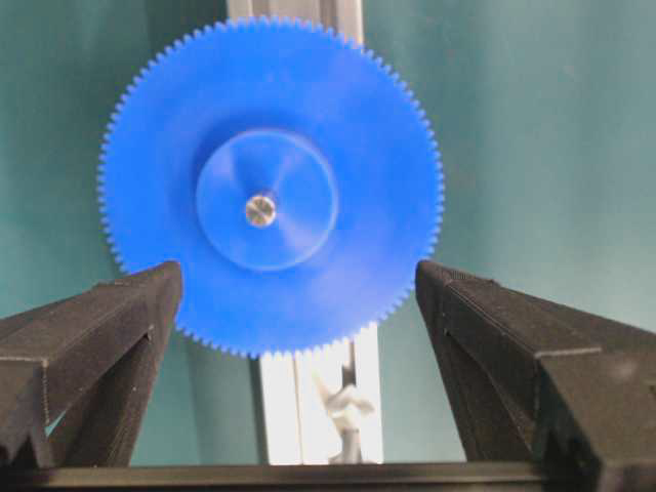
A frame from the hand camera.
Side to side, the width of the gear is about 15.2 centimetres.
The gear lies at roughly 28.3 centimetres from the camera.
